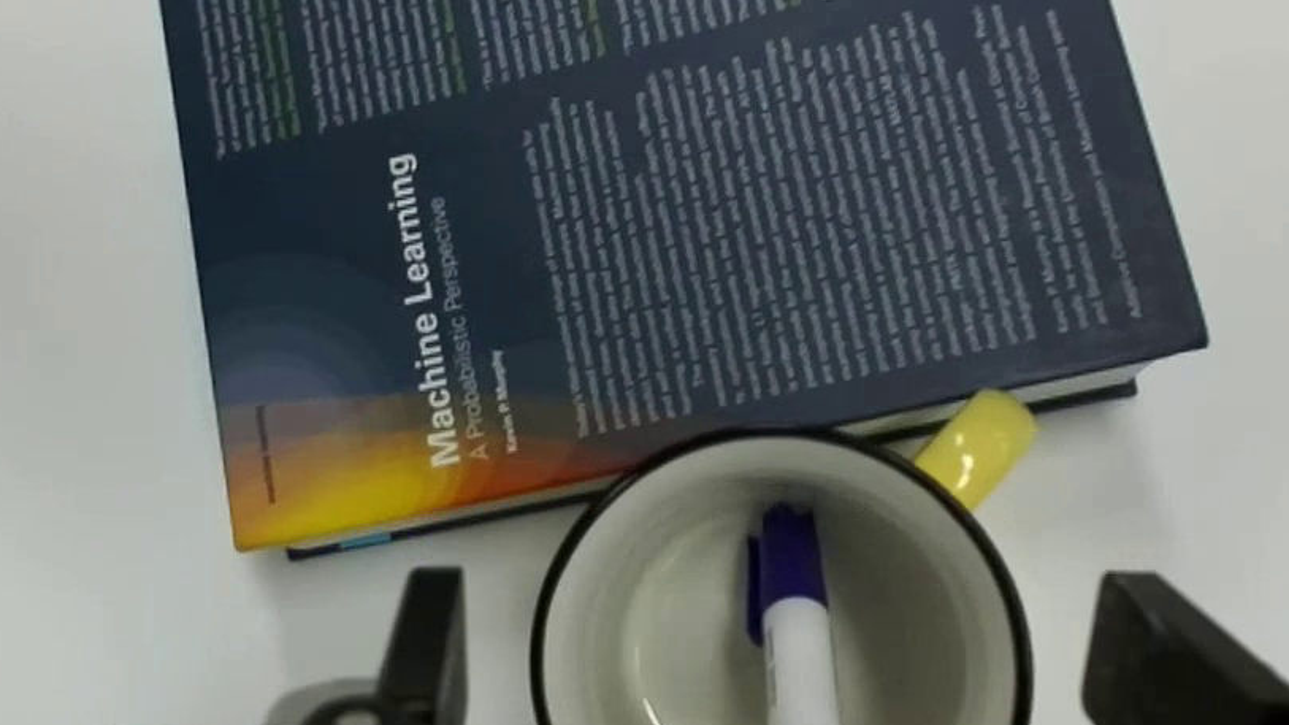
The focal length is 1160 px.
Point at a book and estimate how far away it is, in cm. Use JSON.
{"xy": [668, 170], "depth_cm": 29.0}
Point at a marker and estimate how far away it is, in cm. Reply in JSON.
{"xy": [788, 590], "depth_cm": 26.9}
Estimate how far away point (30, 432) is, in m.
0.358
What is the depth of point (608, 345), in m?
0.286
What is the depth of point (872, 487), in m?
0.235
